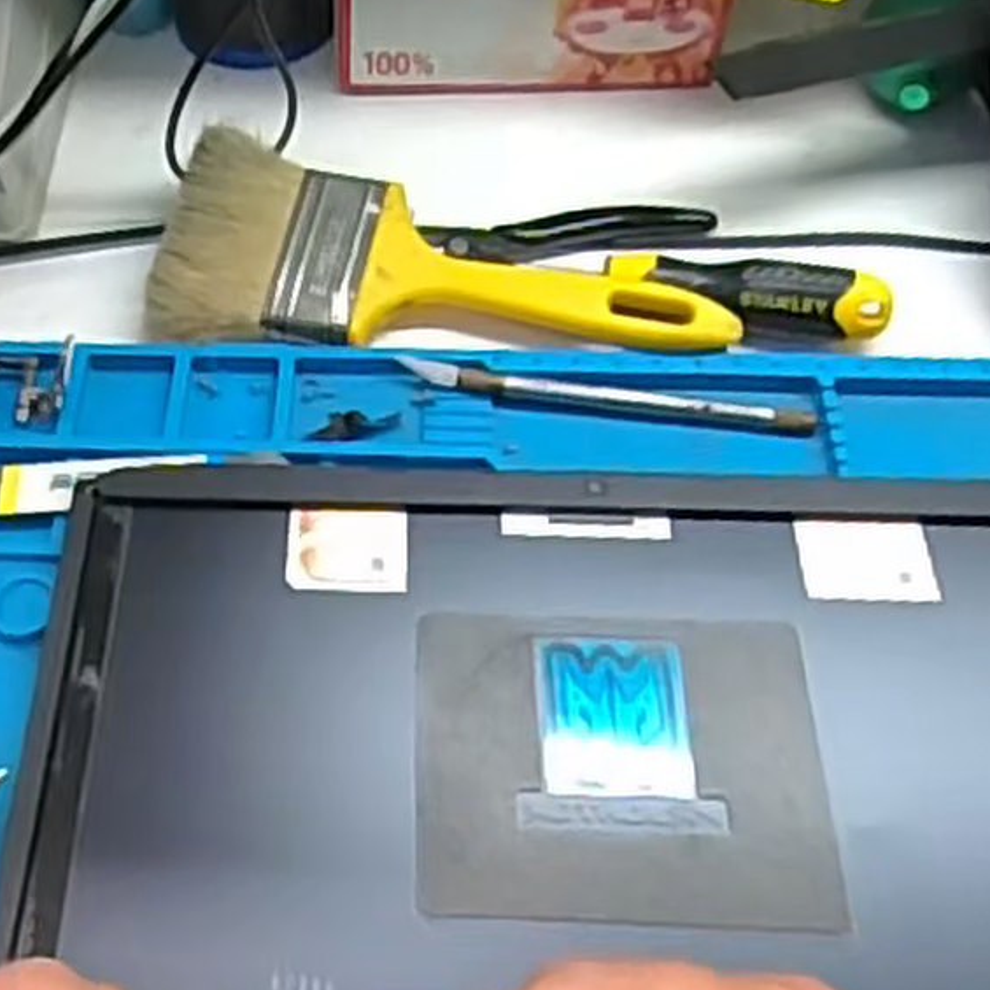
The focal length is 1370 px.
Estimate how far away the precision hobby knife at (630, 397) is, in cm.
50.1
